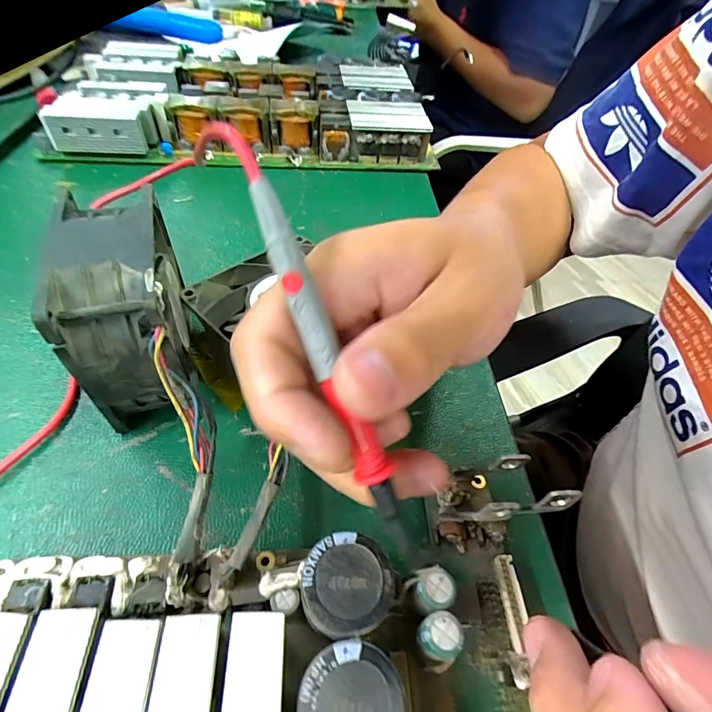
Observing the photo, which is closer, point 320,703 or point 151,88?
point 320,703

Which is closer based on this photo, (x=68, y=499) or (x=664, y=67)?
(x=68, y=499)

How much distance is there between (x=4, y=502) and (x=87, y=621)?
87mm

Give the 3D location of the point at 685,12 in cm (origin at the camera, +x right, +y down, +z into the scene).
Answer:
(50.4, -52.6, 63.8)

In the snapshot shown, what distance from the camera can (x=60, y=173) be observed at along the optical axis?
332mm

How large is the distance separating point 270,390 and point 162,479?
0.363 ft

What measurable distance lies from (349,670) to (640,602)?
9.06 inches

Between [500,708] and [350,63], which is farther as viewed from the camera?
[350,63]

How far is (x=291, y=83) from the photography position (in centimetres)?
40.0

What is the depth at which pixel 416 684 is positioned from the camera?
0.14 m

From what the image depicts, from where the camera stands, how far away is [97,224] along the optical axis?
166mm

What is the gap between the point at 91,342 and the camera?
0.15 meters

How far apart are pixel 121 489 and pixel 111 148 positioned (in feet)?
0.95

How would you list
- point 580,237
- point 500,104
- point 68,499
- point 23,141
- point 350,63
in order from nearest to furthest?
point 68,499 < point 580,237 < point 23,141 < point 350,63 < point 500,104

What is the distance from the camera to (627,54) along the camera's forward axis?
749 mm

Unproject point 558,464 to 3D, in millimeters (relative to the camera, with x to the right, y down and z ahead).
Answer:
(199, 107, 410)

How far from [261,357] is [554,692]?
10.7 cm

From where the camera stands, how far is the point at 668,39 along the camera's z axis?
25.3 cm

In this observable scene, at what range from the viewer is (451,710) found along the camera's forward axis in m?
0.14

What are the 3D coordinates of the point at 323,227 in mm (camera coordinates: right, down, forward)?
(-24, -98, 318)

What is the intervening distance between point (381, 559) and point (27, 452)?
166 mm

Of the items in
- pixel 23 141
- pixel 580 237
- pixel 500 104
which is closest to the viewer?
pixel 580 237

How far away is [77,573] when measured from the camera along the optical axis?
15.2 centimetres
